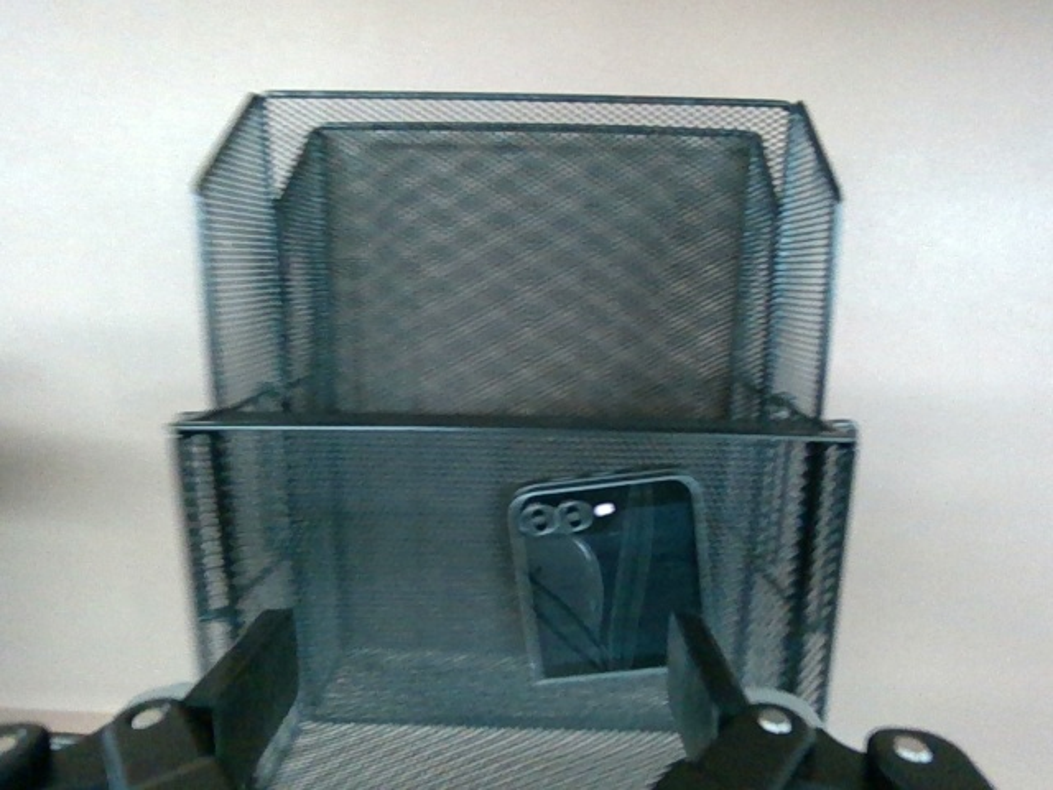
How broad is the small black phone (inches)?
Answer:
2.9
Estimate the camera's range to the small black phone. [inches]
Answer:
9.8
